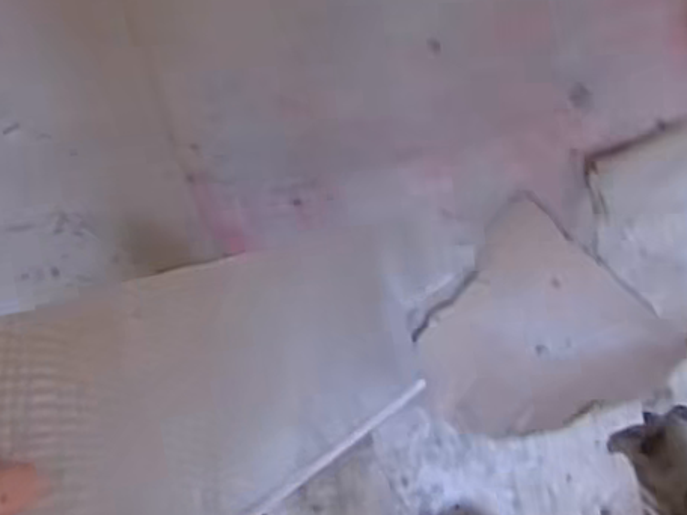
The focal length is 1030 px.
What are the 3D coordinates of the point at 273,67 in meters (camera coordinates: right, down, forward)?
(-0.084, -0.237, 1.306)

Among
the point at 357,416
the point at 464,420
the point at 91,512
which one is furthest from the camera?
the point at 464,420

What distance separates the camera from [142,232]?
4.230ft

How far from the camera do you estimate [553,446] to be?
129.8 centimetres

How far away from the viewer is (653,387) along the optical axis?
1300 millimetres

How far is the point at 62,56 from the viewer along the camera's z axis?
51.24 inches

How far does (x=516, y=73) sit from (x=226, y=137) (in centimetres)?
36.5

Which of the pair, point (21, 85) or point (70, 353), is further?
point (21, 85)

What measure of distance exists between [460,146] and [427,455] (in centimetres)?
39.2

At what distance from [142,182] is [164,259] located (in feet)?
0.316

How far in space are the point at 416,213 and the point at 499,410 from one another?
272mm

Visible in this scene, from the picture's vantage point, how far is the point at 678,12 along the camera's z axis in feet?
4.130

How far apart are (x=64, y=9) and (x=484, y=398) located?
697 millimetres

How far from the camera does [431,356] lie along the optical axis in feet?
4.273

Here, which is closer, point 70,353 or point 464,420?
point 70,353

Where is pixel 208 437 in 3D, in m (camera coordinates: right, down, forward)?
(-0.077, 0.105, 0.618)

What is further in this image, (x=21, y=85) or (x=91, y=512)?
(x=21, y=85)

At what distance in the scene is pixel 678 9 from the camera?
4.127 ft

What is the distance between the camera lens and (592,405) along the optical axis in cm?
129.8

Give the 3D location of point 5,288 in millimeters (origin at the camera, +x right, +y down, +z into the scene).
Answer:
(-402, 37, 1308)

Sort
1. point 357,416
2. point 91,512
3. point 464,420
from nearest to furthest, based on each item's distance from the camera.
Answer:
point 91,512 → point 357,416 → point 464,420

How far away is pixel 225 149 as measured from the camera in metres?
1.268

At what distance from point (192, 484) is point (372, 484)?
2.356ft
